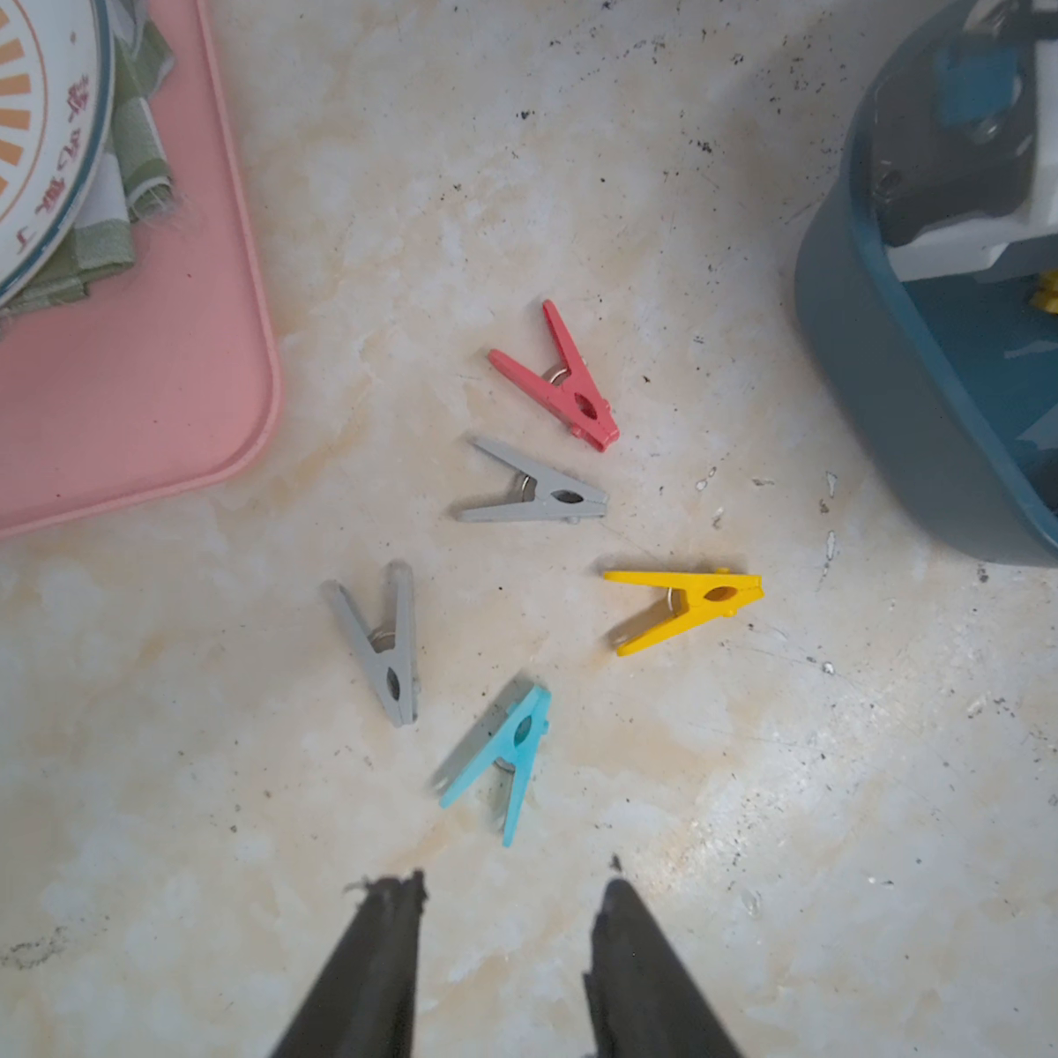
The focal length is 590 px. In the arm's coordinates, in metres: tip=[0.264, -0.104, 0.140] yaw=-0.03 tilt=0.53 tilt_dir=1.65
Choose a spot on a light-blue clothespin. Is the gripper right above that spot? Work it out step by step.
Light-blue clothespin: at (513, 743)
Where the gripper would land: (503, 726)
Gap right in the image: about 0.004 m
Gap up in the image: about -0.006 m
Image right, in the arm's axes = (cos(yaw), sin(yaw)) = (cos(-0.03), sin(-0.03)) = (1.000, -0.030)
Image up, in the arm's axes = (-sin(yaw), cos(yaw)) = (0.030, 1.000)
Move = gap right * image right + gap up * image up = 0.004 * (1.000, -0.030) + (-0.006) * (0.030, 1.000) = (0.004, -0.006) m
Target = tip + move = (0.264, -0.104) + (0.004, -0.006) = (0.268, -0.110) m
Length of the move = sqrt(0.004^2 + (-0.006)^2) = 0.007 m
Lined up (within 0.02 m)? 0.007 < 0.02, so yes
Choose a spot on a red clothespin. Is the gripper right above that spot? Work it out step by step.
Red clothespin: at (572, 398)
Where the gripper would land: (503, 726)
Gap right in the image: about 0.026 m
Gap up in the image: about 0.111 m
Image right, in the arm's axes = (cos(yaw), sin(yaw)) = (cos(-0.03), sin(-0.03)) = (1.000, -0.030)
Image up, in the arm's axes = (-sin(yaw), cos(yaw)) = (0.030, 1.000)
Move = gap right * image right + gap up * image up = 0.026 * (1.000, -0.030) + 0.111 * (0.030, 1.000) = (0.029, 0.110) m
Target = tip + move = (0.264, -0.104) + (0.029, 0.110) = (0.293, 0.006) m
Length of the move = sqrt(0.029^2 + 0.110^2) = 0.114 m
Lined up (within 0.02 m)? 0.114 >= 0.02, so no
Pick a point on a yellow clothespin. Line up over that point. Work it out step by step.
Yellow clothespin: at (707, 597)
Where the gripper would land: (503, 726)
Gap right in the image: about 0.075 m
Gap up in the image: about 0.043 m
Image right, in the arm's axes = (cos(yaw), sin(yaw)) = (cos(-0.03), sin(-0.03)) = (1.000, -0.030)
Image up, in the arm's axes = (-sin(yaw), cos(yaw)) = (0.030, 1.000)
Move = gap right * image right + gap up * image up = 0.075 * (1.000, -0.030) + 0.043 * (0.030, 1.000) = (0.076, 0.041) m
Target = tip + move = (0.264, -0.104) + (0.076, 0.041) = (0.340, -0.063) m
Length of the move = sqrt(0.076^2 + 0.041^2) = 0.086 m
Already lined up (within 0.02 m)? 0.086 >= 0.02, so no
